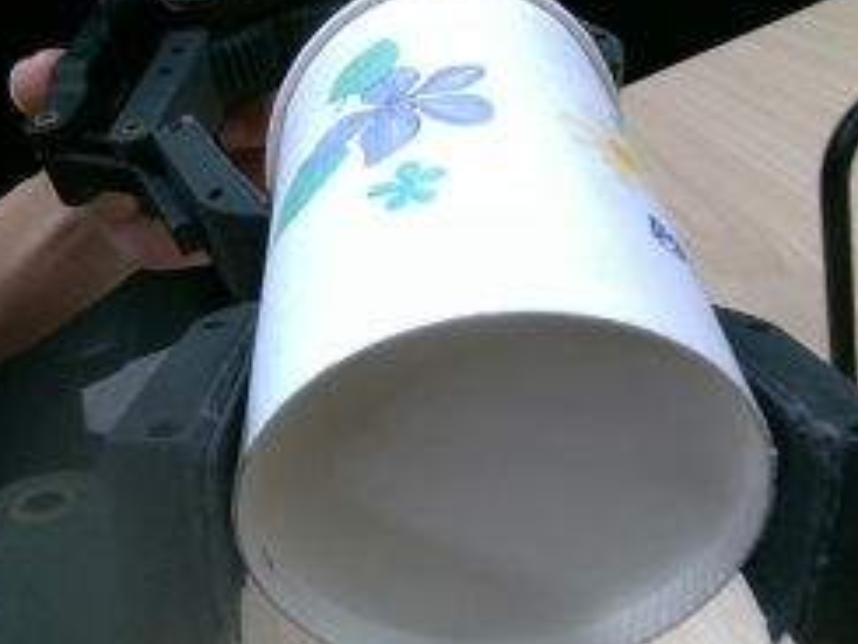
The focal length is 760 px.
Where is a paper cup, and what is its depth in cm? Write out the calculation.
Pixel: (509, 460)
Endpoints: (246, 432), (675, 242)
Span in the image = √((675 - 246)² + (432 - 242)²) = 469 px
Physical span ≈ 4.2 cm
Depth = focal length × physical span / span in the image = 760 × 4.2 / 469 = 6.8 cm
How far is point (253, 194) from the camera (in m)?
0.13
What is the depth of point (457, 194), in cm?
6.6
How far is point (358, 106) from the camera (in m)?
0.09
